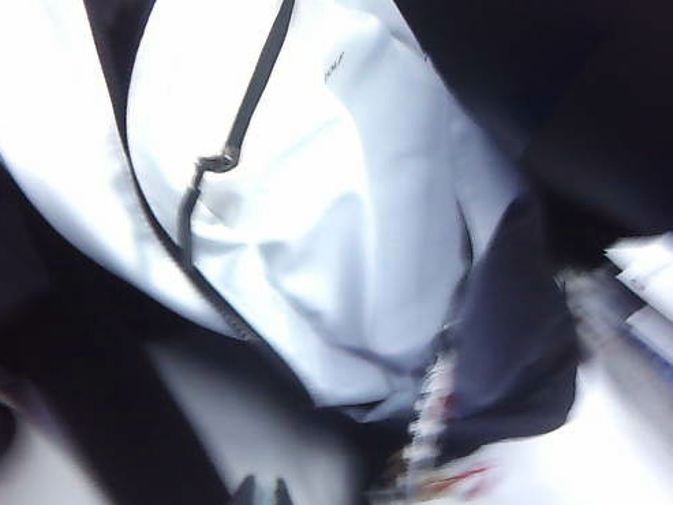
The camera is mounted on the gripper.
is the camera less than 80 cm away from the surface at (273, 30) Yes
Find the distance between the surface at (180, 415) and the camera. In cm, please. Roughly 37.5 cm from the viewpoint.
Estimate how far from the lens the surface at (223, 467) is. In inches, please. Looks like 14.5 in.
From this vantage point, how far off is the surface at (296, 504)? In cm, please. 38.4 cm.
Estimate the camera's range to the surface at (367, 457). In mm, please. Roughly 429 mm from the viewpoint.
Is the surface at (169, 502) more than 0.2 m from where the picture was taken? Yes
